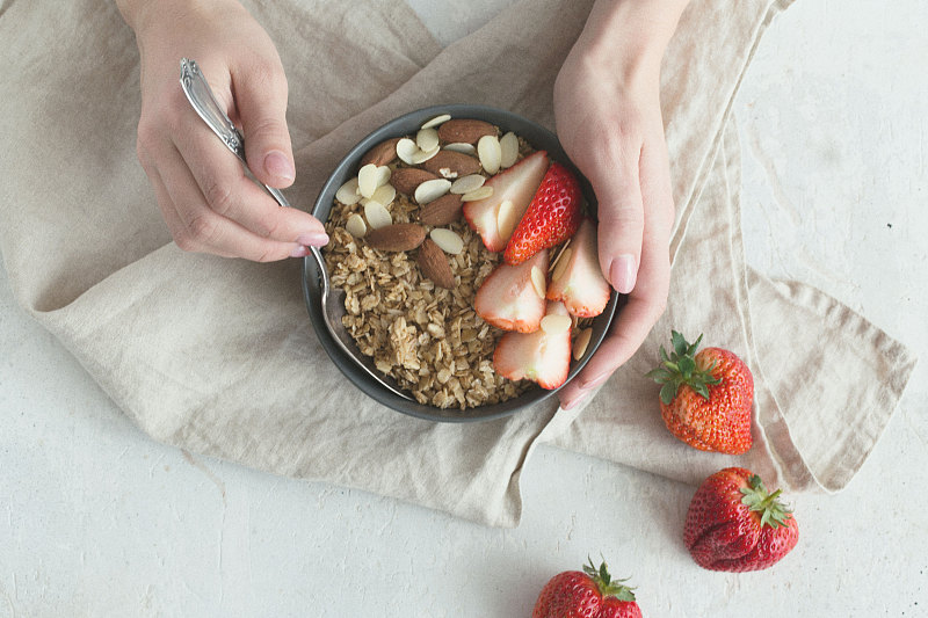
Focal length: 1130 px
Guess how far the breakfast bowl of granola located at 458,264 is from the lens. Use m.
0.494 m.
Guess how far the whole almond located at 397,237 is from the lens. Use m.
0.484 m.
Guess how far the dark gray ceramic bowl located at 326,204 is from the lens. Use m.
0.501 m.
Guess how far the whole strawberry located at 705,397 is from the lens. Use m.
0.519 m.
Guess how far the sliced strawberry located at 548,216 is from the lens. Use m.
0.480 m.
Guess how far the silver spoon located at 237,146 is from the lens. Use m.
0.442 m.
